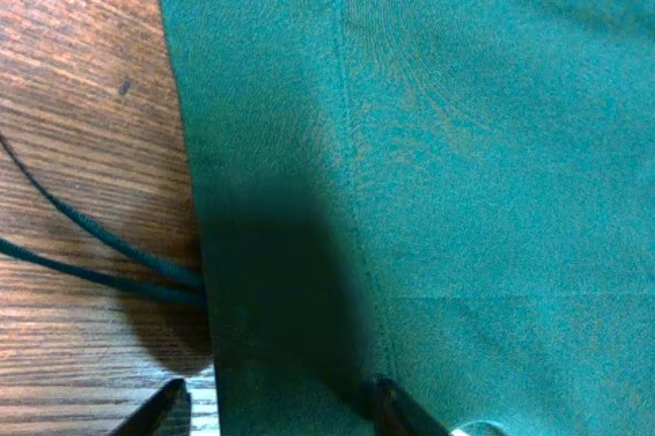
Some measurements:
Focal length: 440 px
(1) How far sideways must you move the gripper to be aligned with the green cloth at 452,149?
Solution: 4.9cm to the right
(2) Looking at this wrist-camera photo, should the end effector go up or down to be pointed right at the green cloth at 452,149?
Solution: up
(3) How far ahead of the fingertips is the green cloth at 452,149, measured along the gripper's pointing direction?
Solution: 5.4cm
